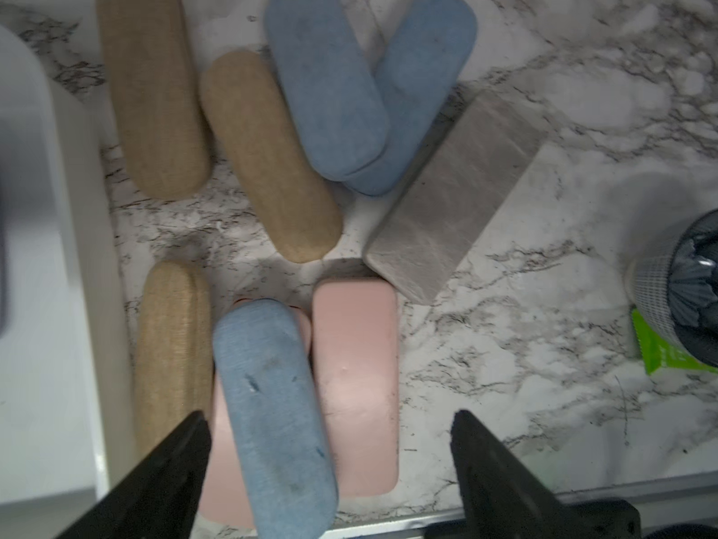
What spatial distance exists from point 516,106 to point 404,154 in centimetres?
13.0

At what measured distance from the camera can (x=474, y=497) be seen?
0.289ft

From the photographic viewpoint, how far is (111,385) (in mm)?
194

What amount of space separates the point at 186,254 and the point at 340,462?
0.207m

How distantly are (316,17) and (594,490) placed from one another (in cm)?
45.7

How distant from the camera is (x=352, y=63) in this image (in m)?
0.204

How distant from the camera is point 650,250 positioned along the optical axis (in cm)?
27.6

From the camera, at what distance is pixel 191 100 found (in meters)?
0.217

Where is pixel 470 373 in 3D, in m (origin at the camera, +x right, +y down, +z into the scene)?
(0.101, 0.089, 0.291)

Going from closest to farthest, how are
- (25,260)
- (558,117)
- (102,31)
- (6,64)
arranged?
1. (6,64)
2. (102,31)
3. (25,260)
4. (558,117)

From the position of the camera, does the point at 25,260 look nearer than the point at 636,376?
Yes

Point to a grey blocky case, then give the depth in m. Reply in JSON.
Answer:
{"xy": [452, 196], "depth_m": 0.248}

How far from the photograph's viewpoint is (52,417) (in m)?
0.232

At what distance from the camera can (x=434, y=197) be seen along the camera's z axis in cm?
24.6

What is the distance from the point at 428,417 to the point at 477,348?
2.96 inches

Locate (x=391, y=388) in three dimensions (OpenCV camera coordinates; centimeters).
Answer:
(2.4, 8.9, 24.9)

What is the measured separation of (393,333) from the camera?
249mm
